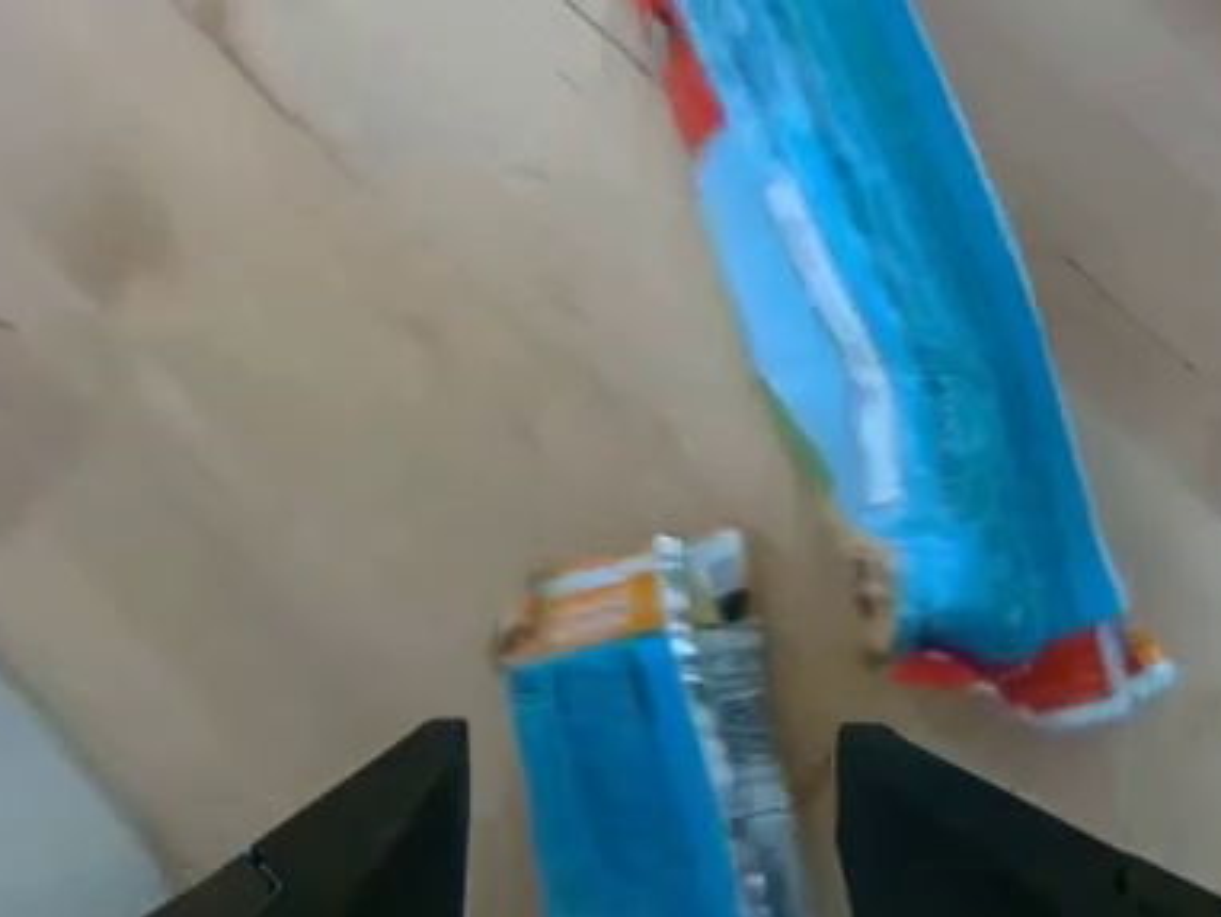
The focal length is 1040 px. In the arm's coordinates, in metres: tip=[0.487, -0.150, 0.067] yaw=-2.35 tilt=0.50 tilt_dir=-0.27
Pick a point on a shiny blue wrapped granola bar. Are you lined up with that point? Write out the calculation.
Shiny blue wrapped granola bar: at (653, 848)
Where the gripper would land: (688, 747)
Offset right in the picture ~ -0.005 m
Offset up in the picture ~ -0.013 m
Picture right, in the arm's axes = (cos(yaw), sin(yaw)) = (cos(-2.35), sin(-2.35)) = (-0.703, -0.711)
Picture up, in the arm's axes = (-sin(yaw), cos(yaw)) = (0.711, -0.703)
Move = offset right * picture right + offset up * picture up = -0.005 * (-0.703, -0.711) + (-0.013) * (0.711, -0.703) = (-0.006, 0.013) m
Goal = tip + move = (0.487, -0.150) + (-0.006, 0.013) = (0.481, -0.137) m
Length of the move = sqrt((-0.006)**2 + 0.013**2) = 0.014 m
Lined up (within 0.02 m)? 0.014 < 0.02, so yes
